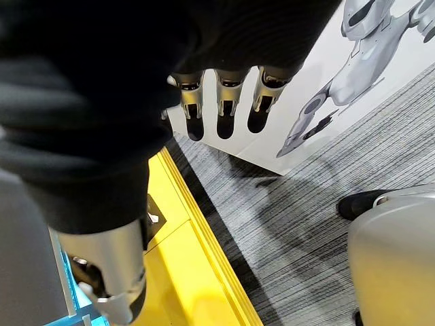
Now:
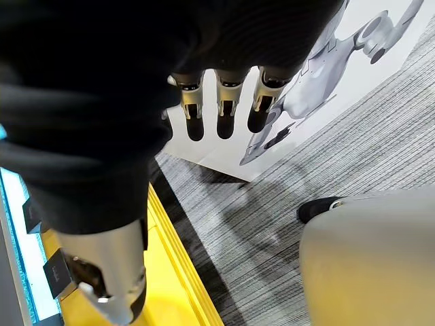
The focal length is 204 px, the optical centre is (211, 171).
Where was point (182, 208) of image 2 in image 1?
[212, 203]
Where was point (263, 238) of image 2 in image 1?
[298, 234]
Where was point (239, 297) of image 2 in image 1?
[273, 293]
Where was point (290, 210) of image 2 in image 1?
[329, 204]
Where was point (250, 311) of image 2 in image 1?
[285, 308]
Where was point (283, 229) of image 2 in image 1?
[321, 225]
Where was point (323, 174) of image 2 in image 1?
[367, 165]
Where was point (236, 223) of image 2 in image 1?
[269, 218]
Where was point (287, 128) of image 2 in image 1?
[330, 115]
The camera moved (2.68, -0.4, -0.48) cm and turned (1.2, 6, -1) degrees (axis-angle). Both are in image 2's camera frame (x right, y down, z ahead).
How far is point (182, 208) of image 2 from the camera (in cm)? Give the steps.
Same point in image 1: (212, 203)
Lens distortion: small
Without the rotation = (212, 203) rotated by (-1.2, -6, 1) degrees = (190, 207)
Parallax in x = 190 − 182 = 8 px, too small to triangulate
Depth ≈ 69.9 cm
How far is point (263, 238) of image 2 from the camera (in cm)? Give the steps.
Same point in image 1: (298, 234)
Lens distortion: small
Without the rotation = (298, 234) rotated by (-1.2, -6, 1) degrees = (273, 238)
Parallax in x = 273 − 263 = 10 px
Pixels from centre = 273 − 211 = 62 px
Depth = (focal length × move right − pixels from centre × move ahead) / parallax = (204 × 2.68 − 62 × (-0.48)) / 10 = (546.72 − (-29.76)) / 10 = 576.48 / 10 = 57.6 cm
